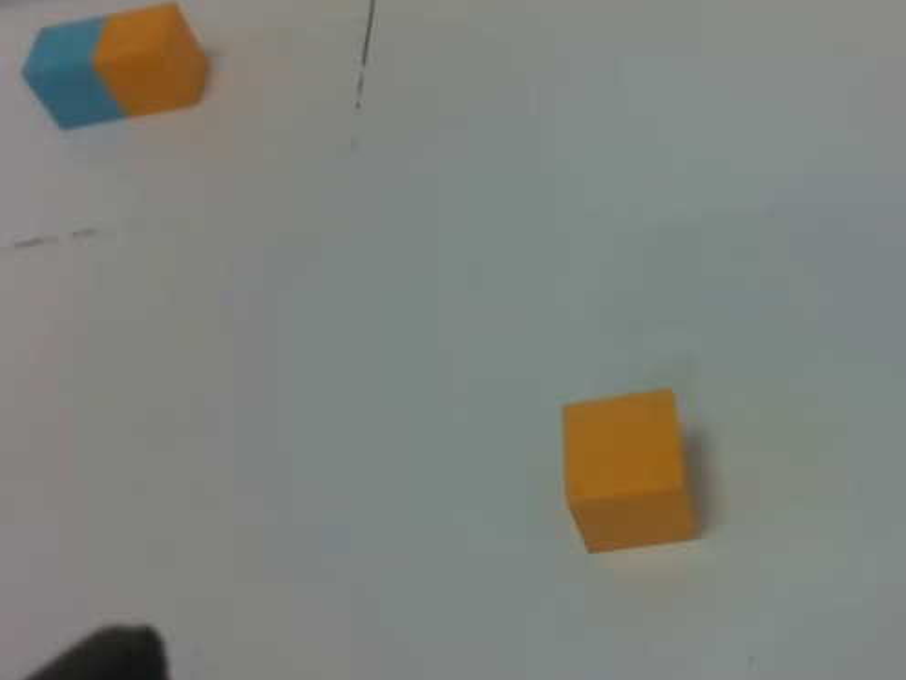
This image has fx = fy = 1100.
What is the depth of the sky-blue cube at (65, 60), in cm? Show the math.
True size ≈ 4.4 cm
Edge pixels: (58, 26), (79, 124)
Apparent size = sqrt((79 - 58)^2 + (124 - 26)^2) = 100 px
Distance = focal length * true size / apparent size = 1100 * 4.4 / 100 = 48.4 cm
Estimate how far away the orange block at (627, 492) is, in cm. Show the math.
True size ≈ 4.6 cm
Edge pixels: (613, 398), (636, 545)
Apparent size = sqrt((636 - 613)^2 + (545 - 398)^2) = 149 px
Distance = focal length * true size / apparent size = 1100 * 4.6 / 149 = 34.0 cm
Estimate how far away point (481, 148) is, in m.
0.47
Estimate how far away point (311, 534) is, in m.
0.36
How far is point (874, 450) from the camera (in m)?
0.35
